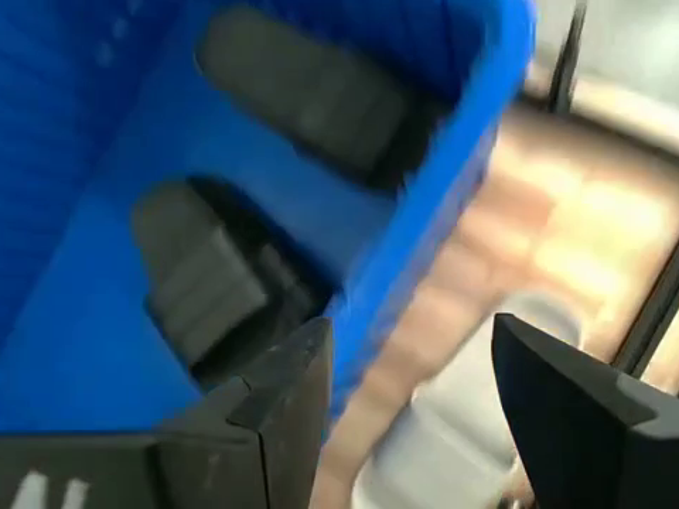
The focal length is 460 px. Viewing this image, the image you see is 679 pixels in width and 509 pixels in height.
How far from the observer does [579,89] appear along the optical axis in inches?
15.68

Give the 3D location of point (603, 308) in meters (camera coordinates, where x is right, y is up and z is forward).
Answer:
(0.227, -0.047, 0.375)

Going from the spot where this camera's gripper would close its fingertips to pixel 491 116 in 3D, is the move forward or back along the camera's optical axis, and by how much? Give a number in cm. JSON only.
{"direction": "forward", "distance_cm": 16.3}

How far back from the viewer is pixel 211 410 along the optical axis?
0.065 meters

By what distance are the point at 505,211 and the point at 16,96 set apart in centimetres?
46.7

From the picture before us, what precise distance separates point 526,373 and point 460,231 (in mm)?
350

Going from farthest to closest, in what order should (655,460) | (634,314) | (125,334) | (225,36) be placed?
1. (125,334)
2. (225,36)
3. (634,314)
4. (655,460)

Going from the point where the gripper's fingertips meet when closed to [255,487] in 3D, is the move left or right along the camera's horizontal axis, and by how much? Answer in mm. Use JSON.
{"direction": "left", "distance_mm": 30}

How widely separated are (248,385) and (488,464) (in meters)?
0.352

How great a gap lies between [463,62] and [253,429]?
339 millimetres

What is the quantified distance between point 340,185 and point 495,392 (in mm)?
243

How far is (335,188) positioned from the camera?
462mm

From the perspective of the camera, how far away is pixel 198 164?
515 mm

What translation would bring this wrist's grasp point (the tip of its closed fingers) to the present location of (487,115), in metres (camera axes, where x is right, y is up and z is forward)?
(0.071, 0.103, 0.163)

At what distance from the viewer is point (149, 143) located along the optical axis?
0.538m

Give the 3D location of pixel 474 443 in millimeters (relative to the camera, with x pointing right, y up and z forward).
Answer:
(117, -163, 385)

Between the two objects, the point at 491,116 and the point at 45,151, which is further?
the point at 45,151

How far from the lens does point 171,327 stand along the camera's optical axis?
36.7cm

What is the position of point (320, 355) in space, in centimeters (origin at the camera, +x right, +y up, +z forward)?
(-0.3, -1.9, 8.7)

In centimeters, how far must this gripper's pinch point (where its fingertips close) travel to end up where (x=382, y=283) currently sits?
16.7

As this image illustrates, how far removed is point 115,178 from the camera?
1.801 ft

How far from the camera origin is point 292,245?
0.471 metres

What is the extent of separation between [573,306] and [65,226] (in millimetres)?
562

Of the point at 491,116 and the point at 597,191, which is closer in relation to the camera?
the point at 491,116

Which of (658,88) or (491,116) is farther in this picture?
(658,88)

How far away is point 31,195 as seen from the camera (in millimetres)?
512

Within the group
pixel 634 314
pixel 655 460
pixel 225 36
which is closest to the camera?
pixel 655 460
